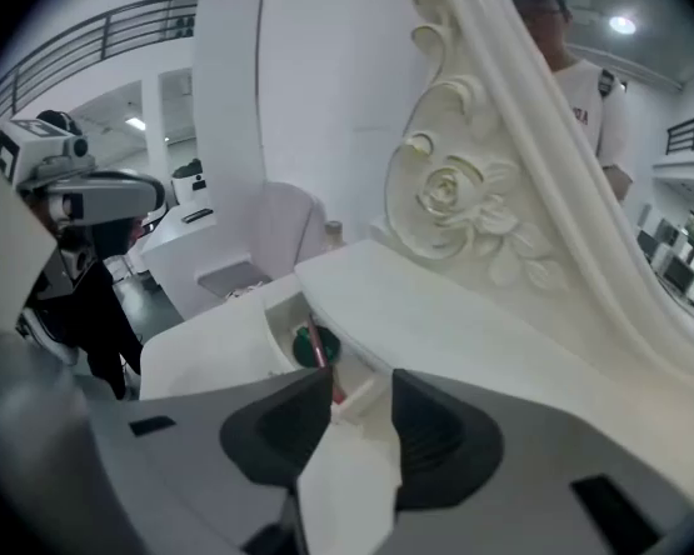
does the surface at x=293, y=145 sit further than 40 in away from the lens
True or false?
False

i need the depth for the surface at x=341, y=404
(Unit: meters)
0.121

